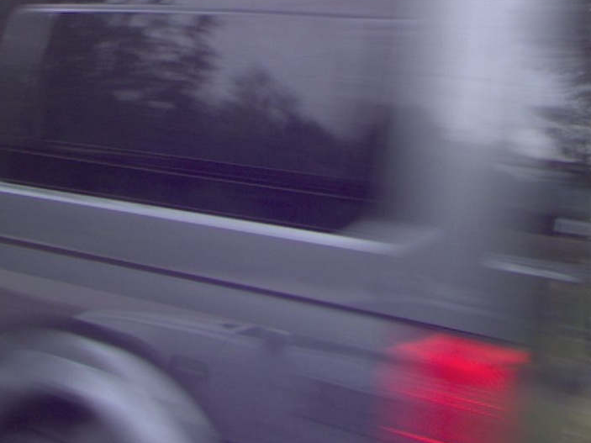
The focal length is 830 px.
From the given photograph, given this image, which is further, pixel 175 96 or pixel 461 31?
pixel 175 96

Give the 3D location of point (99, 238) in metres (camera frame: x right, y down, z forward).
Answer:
(-0.59, 0.05, 2.49)

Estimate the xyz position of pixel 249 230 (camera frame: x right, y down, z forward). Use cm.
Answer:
(-13, 2, 227)

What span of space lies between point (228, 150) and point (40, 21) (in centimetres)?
100

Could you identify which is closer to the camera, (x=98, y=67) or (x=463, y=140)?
(x=463, y=140)

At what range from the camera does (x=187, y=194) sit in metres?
2.40

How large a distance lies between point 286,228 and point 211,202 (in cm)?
22

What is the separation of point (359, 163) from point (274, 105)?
12.1 inches

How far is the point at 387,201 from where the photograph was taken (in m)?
2.15

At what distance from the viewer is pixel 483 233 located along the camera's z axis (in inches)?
81.4

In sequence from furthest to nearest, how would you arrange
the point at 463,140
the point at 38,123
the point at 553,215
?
the point at 38,123, the point at 553,215, the point at 463,140

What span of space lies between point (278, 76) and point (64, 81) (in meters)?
0.77

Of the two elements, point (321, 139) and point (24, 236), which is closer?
point (321, 139)

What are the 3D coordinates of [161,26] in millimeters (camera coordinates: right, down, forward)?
(-408, -572, 2488)

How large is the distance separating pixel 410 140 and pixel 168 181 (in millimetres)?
741

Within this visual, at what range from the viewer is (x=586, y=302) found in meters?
2.68

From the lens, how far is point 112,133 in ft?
8.23

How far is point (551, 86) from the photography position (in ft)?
7.44

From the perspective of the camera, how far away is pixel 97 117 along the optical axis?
2496 millimetres

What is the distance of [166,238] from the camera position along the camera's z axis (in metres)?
2.38

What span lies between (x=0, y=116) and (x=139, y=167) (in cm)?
66

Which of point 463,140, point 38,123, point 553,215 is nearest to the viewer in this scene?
point 463,140

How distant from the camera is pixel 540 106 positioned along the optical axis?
210 centimetres
